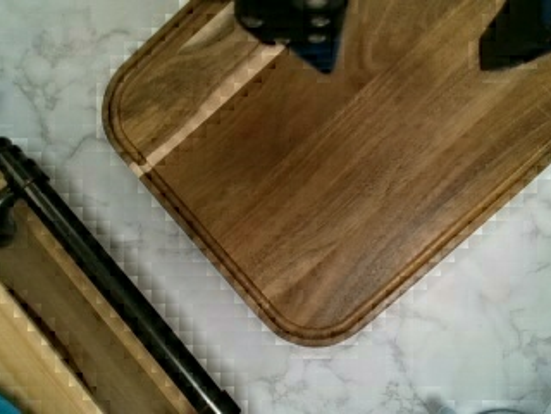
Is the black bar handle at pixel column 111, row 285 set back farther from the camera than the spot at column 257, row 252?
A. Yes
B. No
B.
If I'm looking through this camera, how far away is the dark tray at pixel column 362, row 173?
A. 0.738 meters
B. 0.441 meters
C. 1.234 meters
B.
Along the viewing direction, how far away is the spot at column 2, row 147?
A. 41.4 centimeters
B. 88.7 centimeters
A.
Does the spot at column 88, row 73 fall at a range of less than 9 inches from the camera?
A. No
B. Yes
A.
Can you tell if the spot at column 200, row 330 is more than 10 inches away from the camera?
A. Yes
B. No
A.
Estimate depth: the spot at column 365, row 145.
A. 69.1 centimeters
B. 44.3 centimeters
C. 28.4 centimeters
B.
